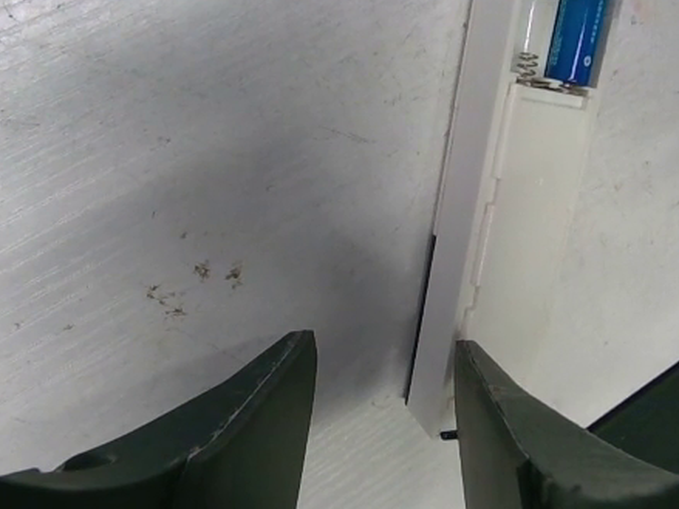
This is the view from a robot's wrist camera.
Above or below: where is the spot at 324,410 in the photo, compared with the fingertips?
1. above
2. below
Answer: 2
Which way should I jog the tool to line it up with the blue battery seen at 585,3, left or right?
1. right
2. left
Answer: 1
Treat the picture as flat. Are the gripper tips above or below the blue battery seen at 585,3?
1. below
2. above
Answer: 1
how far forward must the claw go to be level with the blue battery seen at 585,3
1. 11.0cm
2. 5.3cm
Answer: 2
